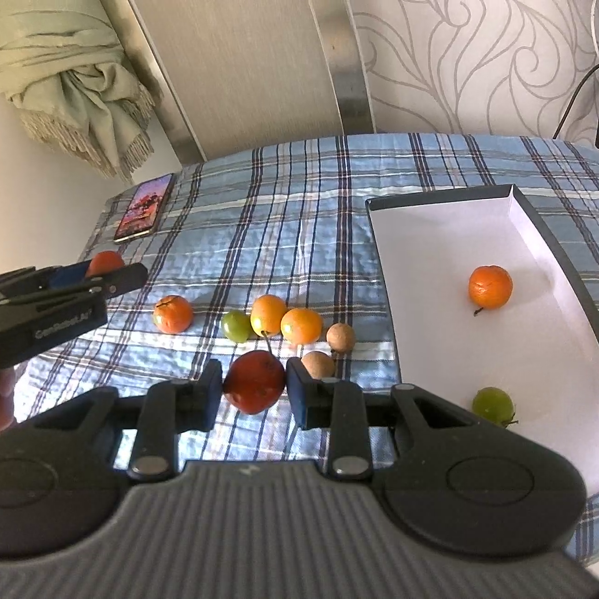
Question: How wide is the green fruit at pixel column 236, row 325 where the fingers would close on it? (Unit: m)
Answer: about 0.026 m

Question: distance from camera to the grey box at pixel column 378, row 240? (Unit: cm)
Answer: about 32.4 cm

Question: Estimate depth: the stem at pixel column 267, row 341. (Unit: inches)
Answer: about 11.5 in

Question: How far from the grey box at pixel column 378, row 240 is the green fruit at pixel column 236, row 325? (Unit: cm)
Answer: about 16.2 cm

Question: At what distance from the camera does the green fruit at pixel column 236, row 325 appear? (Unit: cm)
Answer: about 30.0 cm

